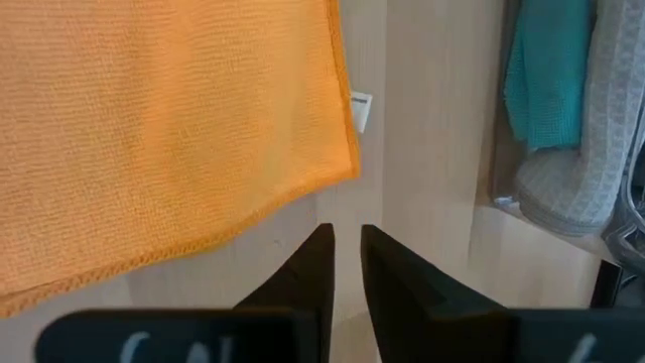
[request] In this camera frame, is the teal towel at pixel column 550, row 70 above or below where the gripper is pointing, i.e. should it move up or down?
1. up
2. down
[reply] 1. up
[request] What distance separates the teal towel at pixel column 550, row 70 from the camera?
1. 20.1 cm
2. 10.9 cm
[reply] 1. 20.1 cm
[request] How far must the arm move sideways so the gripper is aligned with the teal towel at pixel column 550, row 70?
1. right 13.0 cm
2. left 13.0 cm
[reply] 1. right 13.0 cm
